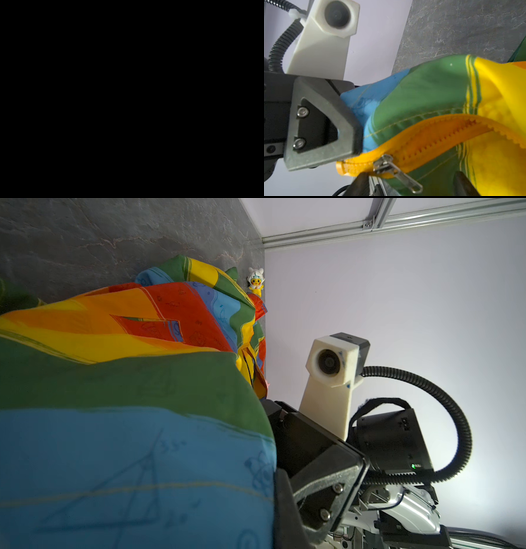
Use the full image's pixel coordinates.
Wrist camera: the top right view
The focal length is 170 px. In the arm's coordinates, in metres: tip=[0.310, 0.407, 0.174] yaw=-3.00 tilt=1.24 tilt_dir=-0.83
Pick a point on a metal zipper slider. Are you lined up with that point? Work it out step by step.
Metal zipper slider: at (384, 164)
Spot straight below the gripper: (408, 181)
Error right in the picture ~ 0.004 m
Error up in the picture ~ 0.008 m
Picture right, in the arm's axes = (cos(yaw), sin(yaw)) = (cos(-3.00), sin(-3.00)) = (-0.990, -0.141)
Picture up, in the arm's axes = (-sin(yaw), cos(yaw)) = (0.141, -0.990)
Move = error right * picture right + error up * picture up = 0.004 * (-0.990, -0.141) + 0.008 * (0.141, -0.990) = (-0.003, -0.008) m
New position = tip + move = (0.310, 0.407) + (-0.003, -0.008) = (0.307, 0.399) m
Length of the move = sqrt((-0.003)**2 + (-0.008)**2) = 0.009 m
Lined up (within 0.02 m)? 0.009 < 0.02, so yes
